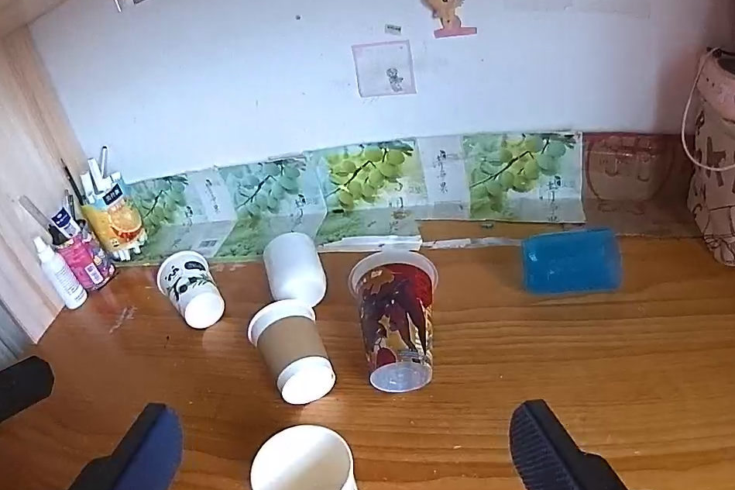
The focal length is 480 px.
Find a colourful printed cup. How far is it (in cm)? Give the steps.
Location: (396, 322)
Opposite edges: (392, 249), (392, 392)
Span in pixels = 392 - 249 = 143 px
Real span ≈ 13.6 cm
Distance from the camera = focal length · real span / span in pixels = 480 · 13.6 / 143 = 45.7 cm
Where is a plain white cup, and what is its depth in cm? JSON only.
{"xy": [295, 264], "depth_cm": 54.1}
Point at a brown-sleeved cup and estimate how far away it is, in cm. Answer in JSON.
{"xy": [291, 350], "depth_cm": 43.2}
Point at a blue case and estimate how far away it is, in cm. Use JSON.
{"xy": [570, 260], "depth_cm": 44.5}
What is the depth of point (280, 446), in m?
0.330
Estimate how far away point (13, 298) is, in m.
0.606
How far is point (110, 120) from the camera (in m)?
0.684
